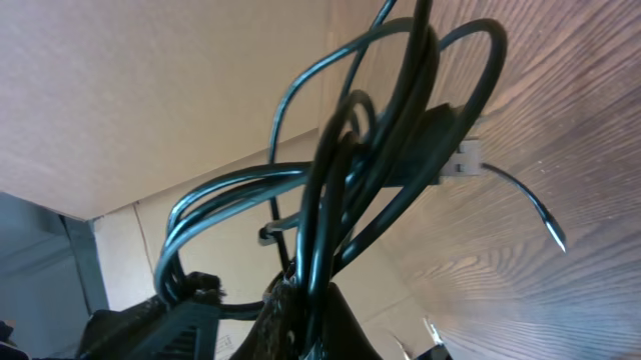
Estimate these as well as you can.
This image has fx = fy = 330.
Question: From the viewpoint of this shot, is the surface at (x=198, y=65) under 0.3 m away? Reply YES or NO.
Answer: NO.

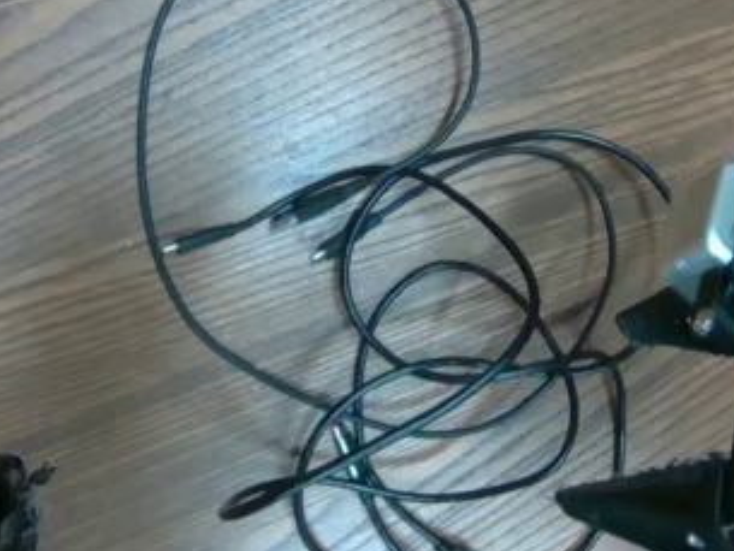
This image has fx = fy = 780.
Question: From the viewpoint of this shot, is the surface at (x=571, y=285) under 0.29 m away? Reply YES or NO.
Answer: NO.

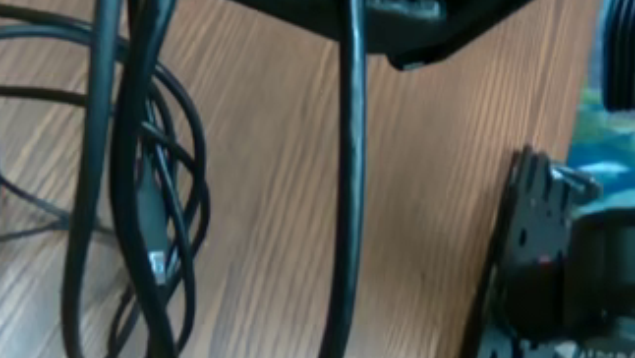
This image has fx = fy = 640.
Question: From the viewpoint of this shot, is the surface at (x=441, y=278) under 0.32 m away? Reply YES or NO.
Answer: NO.

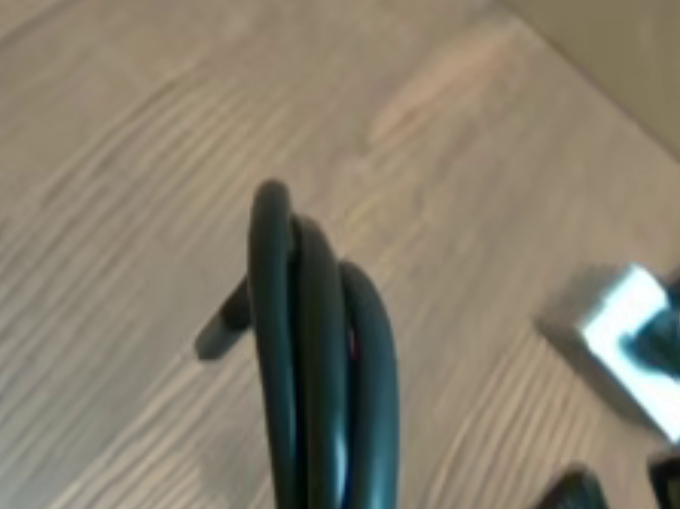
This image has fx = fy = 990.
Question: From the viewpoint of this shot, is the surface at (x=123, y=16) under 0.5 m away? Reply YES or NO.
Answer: NO.

